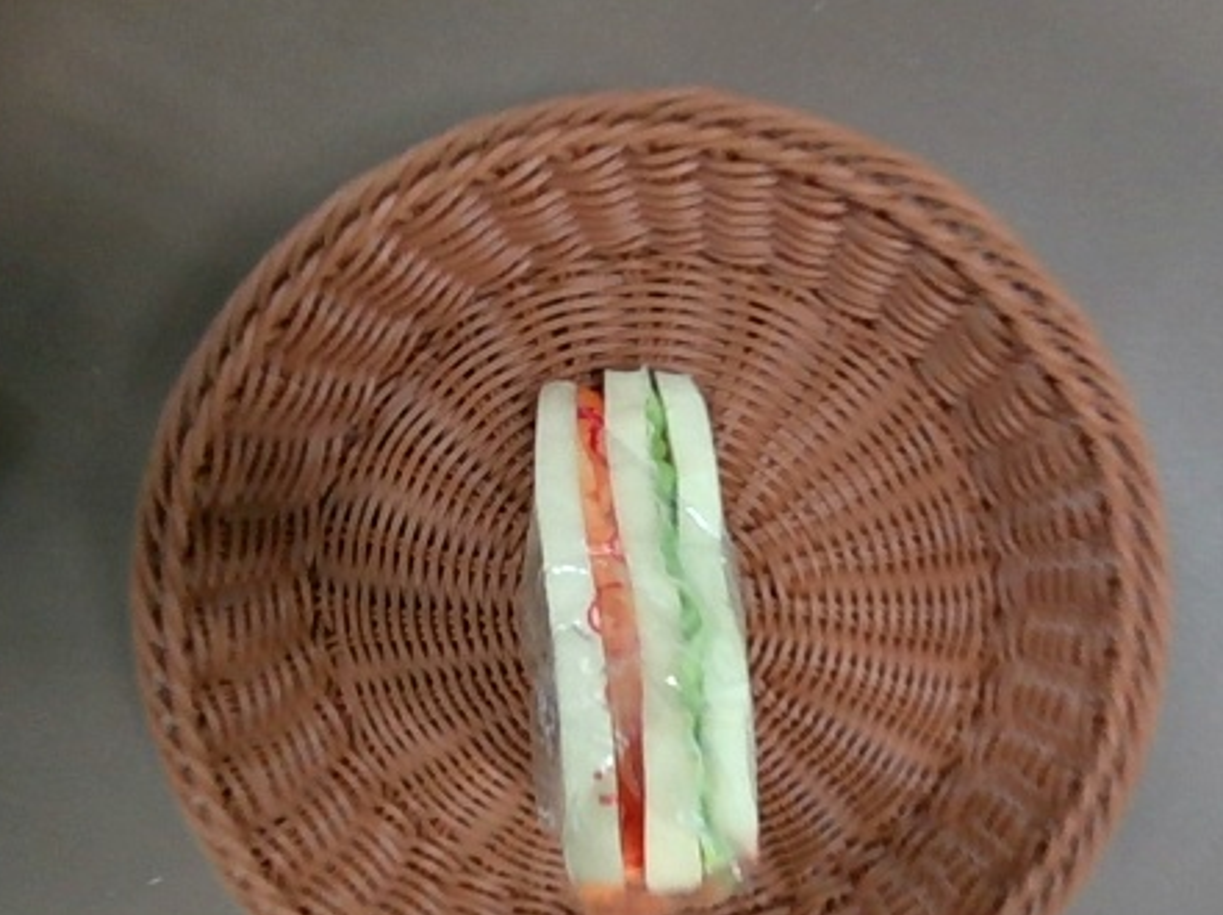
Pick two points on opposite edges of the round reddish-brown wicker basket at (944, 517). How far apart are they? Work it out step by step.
Actual size ≈ 29.0 cm
Opposite edges: (204, 837), (1100, 349)
Size in the image = √((1100 − 204)² + (837 − 349)²) = 1020 px
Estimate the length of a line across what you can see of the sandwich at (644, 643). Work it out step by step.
Actual size ≈ 5.1 cm
Opposite edges: (541, 656), (742, 631)
Size in the image = √((742 − 541)² + (656 − 631)²) = 203 px
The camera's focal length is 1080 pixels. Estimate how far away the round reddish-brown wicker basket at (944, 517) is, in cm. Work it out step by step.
Distance from the camera = focal length × actual size ÷ size in the image = 1080 × 29.0 ÷ 1020 = 30.7 cm
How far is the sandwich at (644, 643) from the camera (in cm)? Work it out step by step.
Distance from the camera = focal length × actual size ÷ size in the image = 1080 × 5.1 ÷ 203 = 27.1 cm
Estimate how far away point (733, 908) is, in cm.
36.4
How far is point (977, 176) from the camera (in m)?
0.336
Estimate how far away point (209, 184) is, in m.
0.330
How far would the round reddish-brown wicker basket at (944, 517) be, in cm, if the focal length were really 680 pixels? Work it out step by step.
Distance from the camera = focal length × actual size ÷ size in the image = 680 × 29.0 ÷ 1020 = 19.3 cm
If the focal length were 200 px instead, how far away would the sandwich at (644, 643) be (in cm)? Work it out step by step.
Distance from the camera = focal length × actual size ÷ size in the image = 200 × 5.1 ÷ 203 = 5.0 cm
